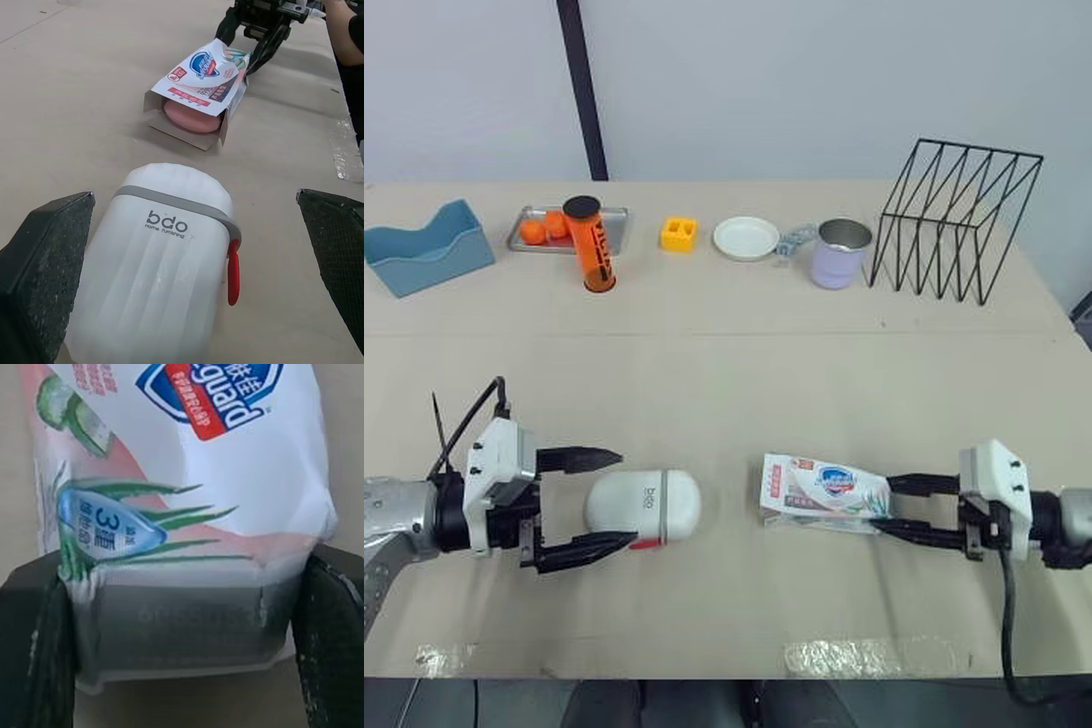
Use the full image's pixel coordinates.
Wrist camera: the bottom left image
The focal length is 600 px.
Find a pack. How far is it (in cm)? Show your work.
Position in the image: (162, 431)
Edges: (34, 448), (320, 396)
Size in pixels = sqrt((320 - 34)^2 + (448 - 396)^2) = 291 px
Actual size: about 4.8 cm
Depth = focal length * actual size / size in pixels = 600 * 4.8 / 291 = 9.9 cm
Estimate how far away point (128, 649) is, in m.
0.087
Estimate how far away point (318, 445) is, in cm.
9.2
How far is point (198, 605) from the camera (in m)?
0.083
